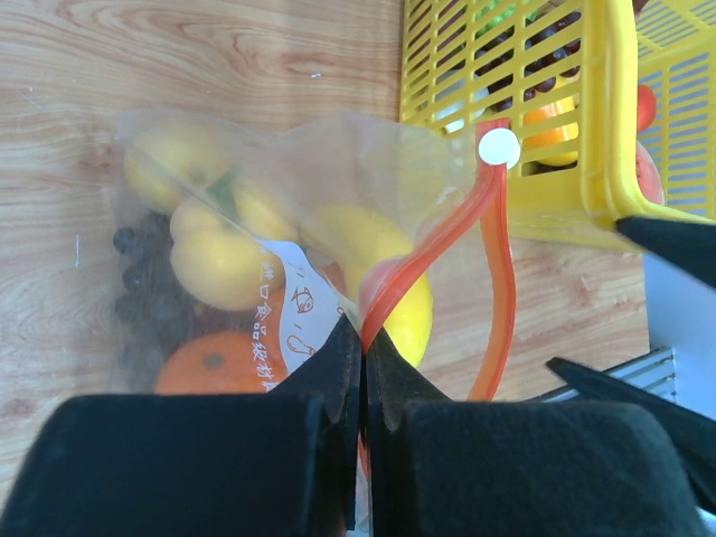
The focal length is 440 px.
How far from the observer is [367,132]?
400 mm

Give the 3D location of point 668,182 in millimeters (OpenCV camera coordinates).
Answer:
(408, -121, 581)

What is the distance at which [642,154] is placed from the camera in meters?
0.55

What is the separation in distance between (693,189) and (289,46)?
527mm

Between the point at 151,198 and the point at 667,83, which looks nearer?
the point at 151,198

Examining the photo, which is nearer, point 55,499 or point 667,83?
point 55,499

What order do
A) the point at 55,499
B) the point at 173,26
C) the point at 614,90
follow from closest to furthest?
the point at 55,499 → the point at 614,90 → the point at 173,26

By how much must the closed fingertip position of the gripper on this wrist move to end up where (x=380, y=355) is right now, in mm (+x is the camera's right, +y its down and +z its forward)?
(5, 1, -44)

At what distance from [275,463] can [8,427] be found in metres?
0.33

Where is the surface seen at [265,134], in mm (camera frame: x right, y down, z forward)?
(-81, -113, 357)

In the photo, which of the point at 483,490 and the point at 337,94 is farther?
the point at 337,94

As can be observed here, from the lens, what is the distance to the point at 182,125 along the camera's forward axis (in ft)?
1.06

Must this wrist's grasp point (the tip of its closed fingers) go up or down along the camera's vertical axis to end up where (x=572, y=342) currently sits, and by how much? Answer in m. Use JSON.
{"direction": "down", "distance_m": 0.073}

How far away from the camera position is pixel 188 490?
0.099 ft

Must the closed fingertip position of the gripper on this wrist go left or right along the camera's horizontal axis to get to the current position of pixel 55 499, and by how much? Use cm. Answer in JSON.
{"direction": "left", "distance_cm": 2.1}

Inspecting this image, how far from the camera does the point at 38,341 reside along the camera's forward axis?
279 millimetres

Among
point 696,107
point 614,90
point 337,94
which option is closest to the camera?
point 614,90

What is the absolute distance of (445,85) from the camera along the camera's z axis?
34.2 cm

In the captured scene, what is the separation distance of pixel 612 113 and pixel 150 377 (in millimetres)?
323

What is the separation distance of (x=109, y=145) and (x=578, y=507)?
0.35 meters

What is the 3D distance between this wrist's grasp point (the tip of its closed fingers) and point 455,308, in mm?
328

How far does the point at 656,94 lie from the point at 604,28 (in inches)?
19.28

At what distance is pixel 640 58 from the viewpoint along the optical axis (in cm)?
57.9

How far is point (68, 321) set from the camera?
11.32 inches

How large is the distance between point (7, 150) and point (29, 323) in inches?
4.35

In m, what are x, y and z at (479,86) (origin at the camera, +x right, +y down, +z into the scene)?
(0.079, -0.129, 0.302)

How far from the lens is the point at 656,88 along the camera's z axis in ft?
1.92
